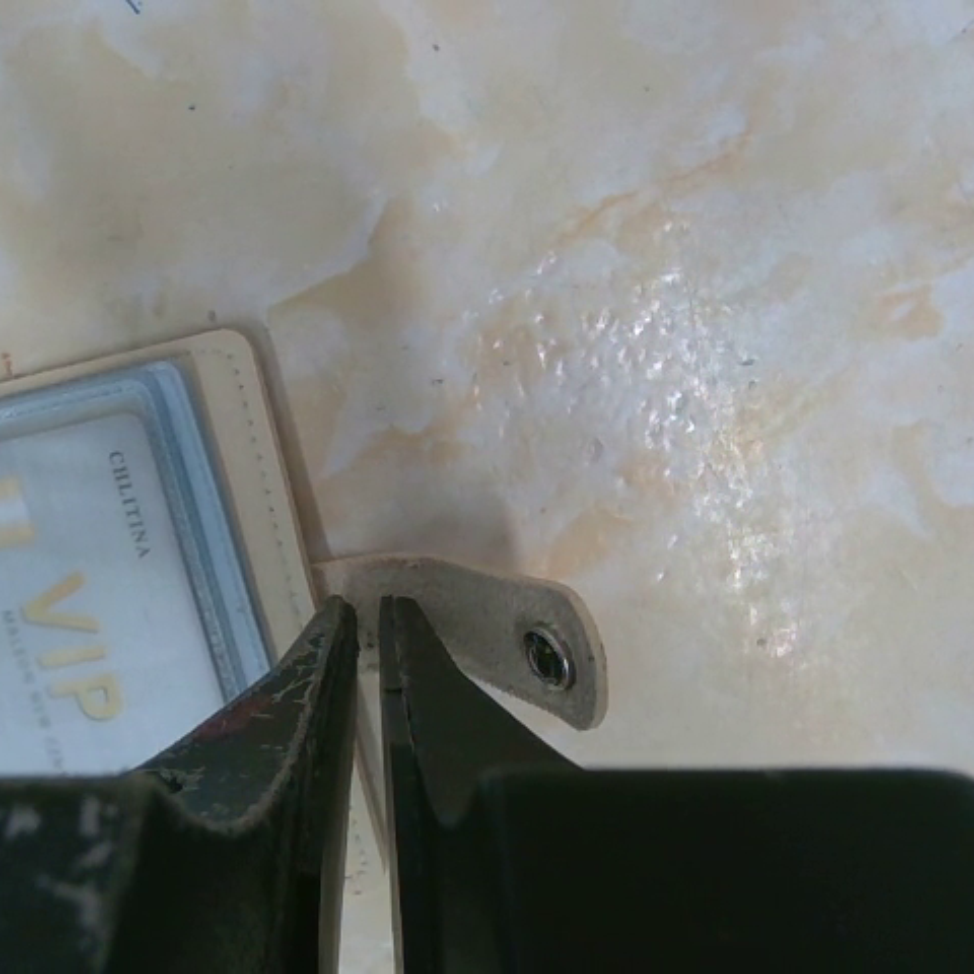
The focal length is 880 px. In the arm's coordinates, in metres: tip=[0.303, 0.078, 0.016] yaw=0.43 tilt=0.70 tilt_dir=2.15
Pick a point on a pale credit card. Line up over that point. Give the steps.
Pale credit card: at (13, 532)
Going straight down, the gripper lands at: (369, 611)
Error right in the image: about -0.061 m
Error up in the image: about 0.014 m
Image right, in the arm's axes = (cos(yaw), sin(yaw)) = (cos(0.43), sin(0.43)) = (0.909, 0.417)
Image up, in the arm's axes = (-sin(yaw), cos(yaw)) = (-0.417, 0.909)
Move = error right * image right + error up * image up = -0.061 * (0.909, 0.417) + 0.014 * (-0.417, 0.909) = (-0.061, -0.013) m
Target = tip + move = (0.303, 0.078) + (-0.061, -0.013) = (0.242, 0.065) m
Length of the move = sqrt((-0.061)^2 + (-0.013)^2) = 0.062 m
Lined up before the move (within 0.02 m)? 0.062 >= 0.02, so no
